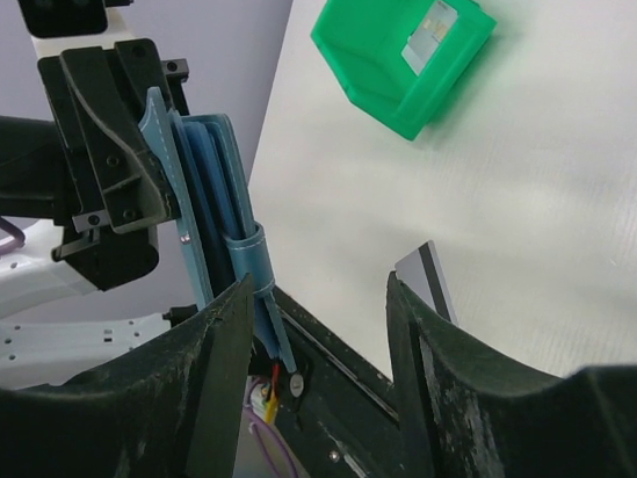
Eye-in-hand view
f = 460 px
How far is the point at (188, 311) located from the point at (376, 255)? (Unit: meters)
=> ~0.246 meters
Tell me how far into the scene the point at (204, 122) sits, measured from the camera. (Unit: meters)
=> ~0.149 meters
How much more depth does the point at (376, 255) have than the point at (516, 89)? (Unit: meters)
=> ~0.122 meters
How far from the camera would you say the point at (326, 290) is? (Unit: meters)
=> ~0.543 meters
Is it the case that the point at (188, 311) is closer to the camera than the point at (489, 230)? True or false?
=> false
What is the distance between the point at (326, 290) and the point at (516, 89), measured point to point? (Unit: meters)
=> ~0.302 meters
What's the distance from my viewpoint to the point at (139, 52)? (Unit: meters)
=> ~0.251 meters
